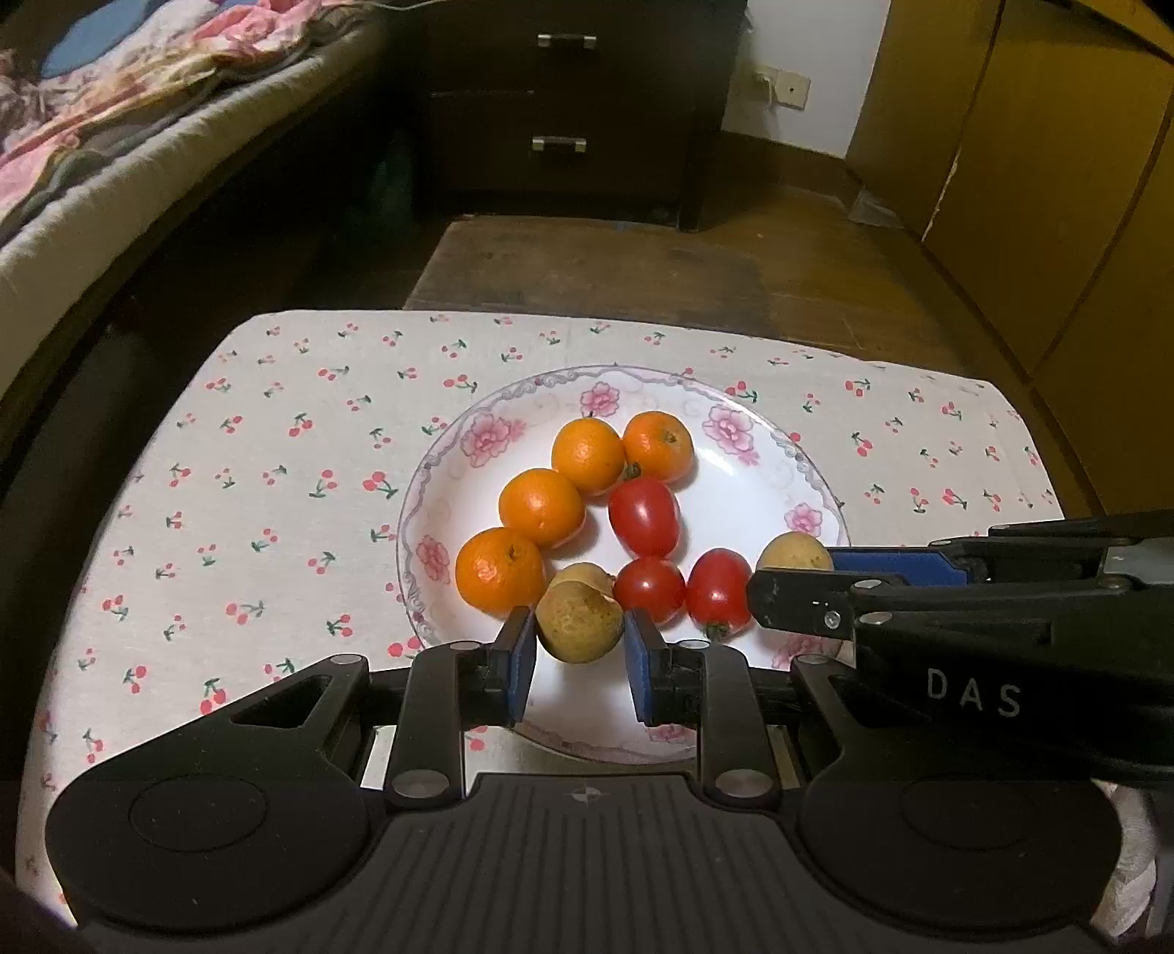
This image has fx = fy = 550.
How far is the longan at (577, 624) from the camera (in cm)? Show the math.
Real span ≈ 2.3 cm
Opposite edges: (558, 659), (596, 590)
Span in the image = √((596 − 558)² + (659 − 590)²) = 79 px
Depth = focal length × real span ÷ span in the image = 550 × 2.3 ÷ 79 = 16.0 cm
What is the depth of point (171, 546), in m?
0.219
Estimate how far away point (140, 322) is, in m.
0.276
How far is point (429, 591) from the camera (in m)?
0.198
